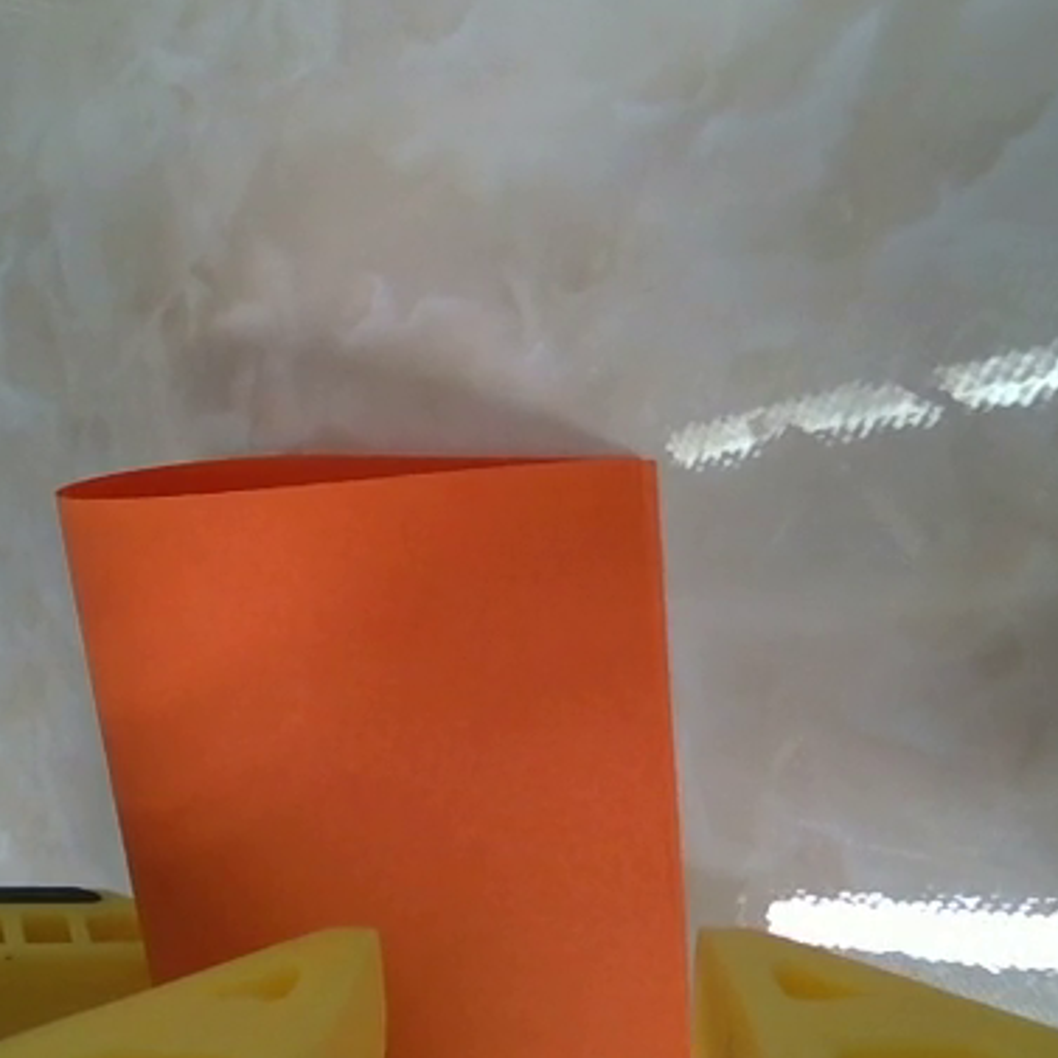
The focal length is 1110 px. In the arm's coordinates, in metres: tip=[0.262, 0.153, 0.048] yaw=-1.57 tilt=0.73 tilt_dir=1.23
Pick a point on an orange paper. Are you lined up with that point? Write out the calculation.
Orange paper: at (380, 677)
Where the gripper would land if lowered vertically: (763, 821)
Error right in the picture ≈ -0.038 m
Error up in the picture ≈ 0.015 m
Picture right, in the arm's axes = (cos(yaw), sin(yaw)) = (cos(-1.57), sin(-1.57)) = (0.001, -1.000)
Picture up, in the arm's axes = (-sin(yaw), cos(yaw)) = (1.000, 0.001)
Move = error right * picture right + error up * picture up = -0.038 * (0.001, -1.000) + 0.015 * (1.000, 0.001) = (0.015, 0.038) m
New position = tip + move = (0.262, 0.153) + (0.015, 0.038) = (0.277, 0.191) m
Length of the move = sqrt(0.015^2 + 0.038^2) = 0.041 m
Lined up (within 0.02 m)? 0.041 >= 0.02, so no
